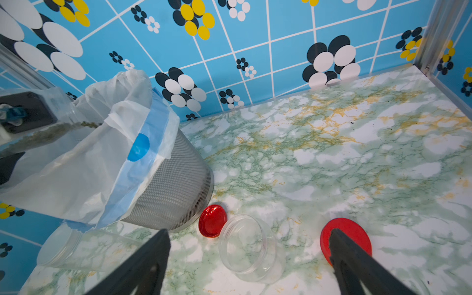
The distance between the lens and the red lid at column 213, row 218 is 0.370 meters.
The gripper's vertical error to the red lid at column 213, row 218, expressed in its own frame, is 0.217 meters down.
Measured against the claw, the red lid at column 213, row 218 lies left.
